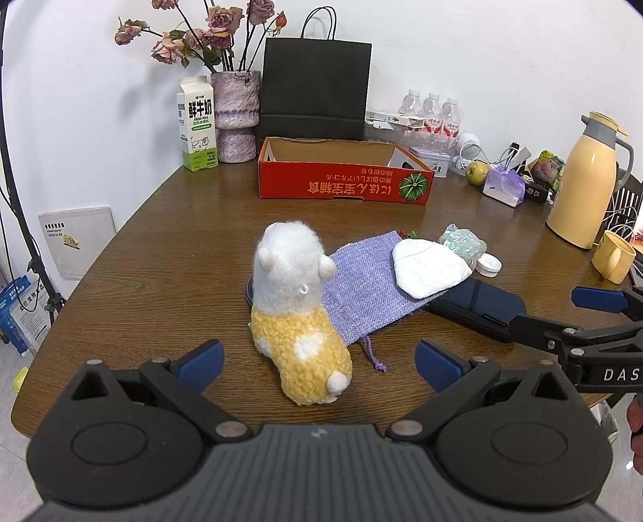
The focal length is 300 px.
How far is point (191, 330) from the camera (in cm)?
27.1
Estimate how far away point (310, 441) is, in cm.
5.6
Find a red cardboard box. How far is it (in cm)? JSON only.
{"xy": [320, 169], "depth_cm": 50.1}
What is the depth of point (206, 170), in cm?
66.5
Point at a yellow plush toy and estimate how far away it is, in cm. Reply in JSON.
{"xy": [291, 327], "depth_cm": 21.1}
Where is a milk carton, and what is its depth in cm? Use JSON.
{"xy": [195, 98], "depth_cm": 56.1}
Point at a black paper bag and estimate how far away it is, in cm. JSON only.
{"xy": [316, 82], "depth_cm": 61.0}
